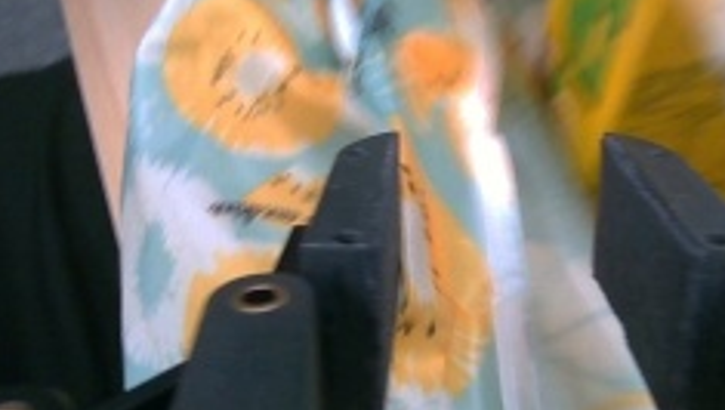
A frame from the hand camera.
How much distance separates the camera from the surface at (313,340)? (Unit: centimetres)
6.7 centimetres
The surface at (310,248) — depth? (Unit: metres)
0.076 metres
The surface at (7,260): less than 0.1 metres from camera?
nope
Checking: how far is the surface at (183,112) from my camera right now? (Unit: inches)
7.9 inches
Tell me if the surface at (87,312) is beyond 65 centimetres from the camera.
nope
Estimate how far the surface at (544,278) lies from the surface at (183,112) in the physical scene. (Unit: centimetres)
11.3 centimetres
